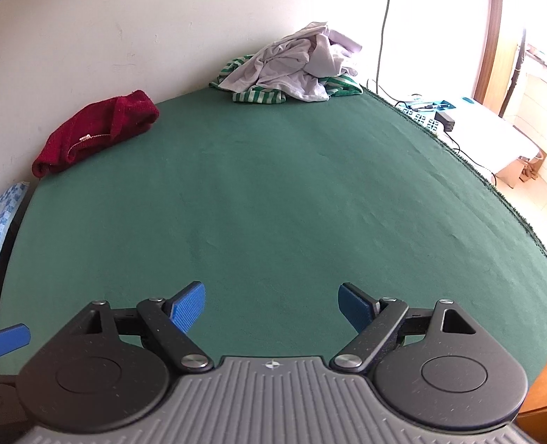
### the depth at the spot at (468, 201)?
Looks like 0.282 m.

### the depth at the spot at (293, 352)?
Looks like 0.191 m.

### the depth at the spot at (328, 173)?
Looks like 0.330 m.

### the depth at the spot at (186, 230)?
Looks like 0.283 m.

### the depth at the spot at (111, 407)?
Looks like 0.035 m.

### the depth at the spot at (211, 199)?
Looks like 0.313 m.

